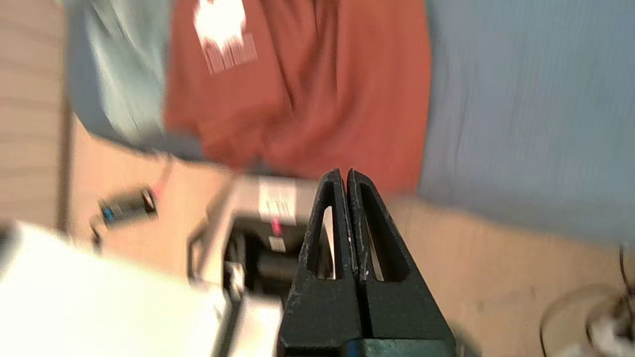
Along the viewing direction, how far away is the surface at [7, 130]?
110.9 cm
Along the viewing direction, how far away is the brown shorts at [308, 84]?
44.8 cm
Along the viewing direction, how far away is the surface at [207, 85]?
45.0 cm
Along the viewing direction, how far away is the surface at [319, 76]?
44.2 cm
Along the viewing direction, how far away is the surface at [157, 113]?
47.7 cm
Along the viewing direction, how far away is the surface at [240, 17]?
42.8 cm
